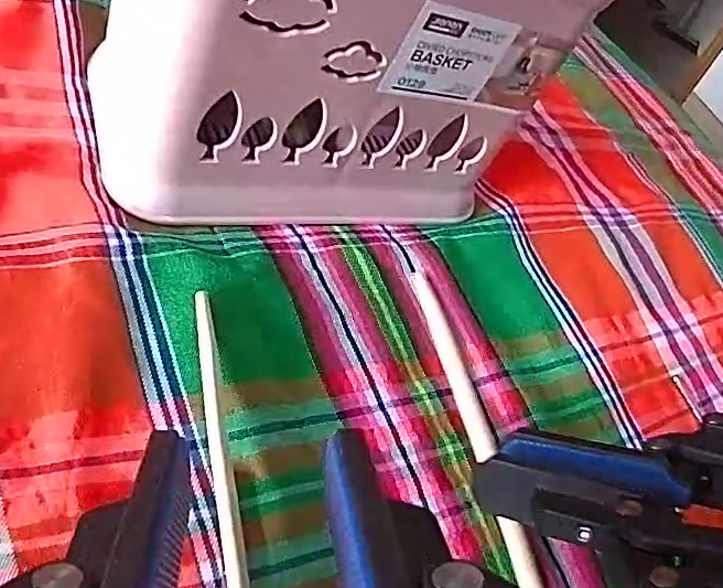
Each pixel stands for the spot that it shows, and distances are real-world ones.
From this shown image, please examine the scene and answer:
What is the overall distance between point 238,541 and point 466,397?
89 millimetres

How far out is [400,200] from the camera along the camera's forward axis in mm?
250

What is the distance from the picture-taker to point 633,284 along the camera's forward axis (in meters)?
0.29

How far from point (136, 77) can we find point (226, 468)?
4.55 inches

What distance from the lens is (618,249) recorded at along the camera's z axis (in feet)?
1.00

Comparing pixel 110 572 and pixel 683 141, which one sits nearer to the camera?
pixel 110 572

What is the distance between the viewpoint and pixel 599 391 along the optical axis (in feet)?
0.80

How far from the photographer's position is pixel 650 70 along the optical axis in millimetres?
2820

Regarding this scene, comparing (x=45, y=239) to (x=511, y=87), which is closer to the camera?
(x=45, y=239)

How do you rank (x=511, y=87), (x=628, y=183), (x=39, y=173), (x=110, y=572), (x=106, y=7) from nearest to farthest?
(x=110, y=572), (x=39, y=173), (x=511, y=87), (x=106, y=7), (x=628, y=183)

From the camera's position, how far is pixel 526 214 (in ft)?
0.94

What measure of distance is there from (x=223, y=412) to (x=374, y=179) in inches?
4.09

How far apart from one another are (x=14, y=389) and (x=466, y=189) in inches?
7.13

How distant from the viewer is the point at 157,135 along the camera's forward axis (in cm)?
19.1

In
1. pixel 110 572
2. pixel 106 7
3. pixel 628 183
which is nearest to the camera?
pixel 110 572

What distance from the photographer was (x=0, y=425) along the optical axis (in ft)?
0.47

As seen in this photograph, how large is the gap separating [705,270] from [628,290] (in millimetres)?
82

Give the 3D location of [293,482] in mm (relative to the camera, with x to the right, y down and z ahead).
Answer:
(-17, 49, 172)

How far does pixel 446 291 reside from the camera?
239mm

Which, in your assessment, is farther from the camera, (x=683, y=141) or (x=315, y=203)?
(x=683, y=141)

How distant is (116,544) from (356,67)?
0.15 meters

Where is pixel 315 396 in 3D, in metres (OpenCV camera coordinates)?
(-0.013, 0.029, 0.191)

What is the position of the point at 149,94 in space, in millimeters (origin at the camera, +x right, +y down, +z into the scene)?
(-60, -58, 182)
